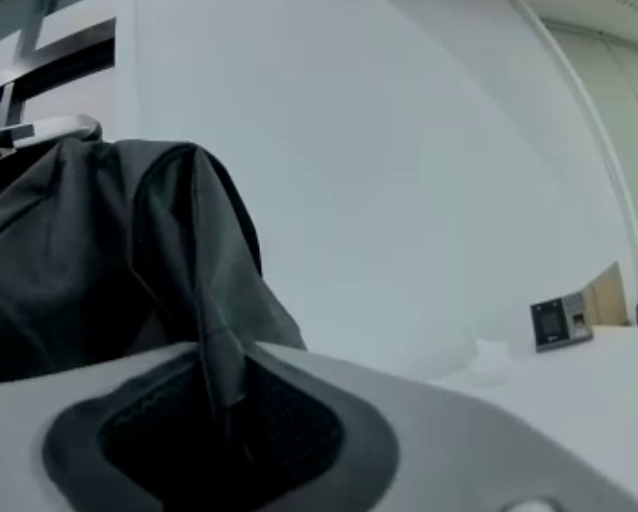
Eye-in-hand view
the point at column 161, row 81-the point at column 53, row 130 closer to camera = the point at column 53, row 130
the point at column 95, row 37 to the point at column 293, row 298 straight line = 1.819 m
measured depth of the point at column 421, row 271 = 0.936 m
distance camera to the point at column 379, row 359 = 0.881 m
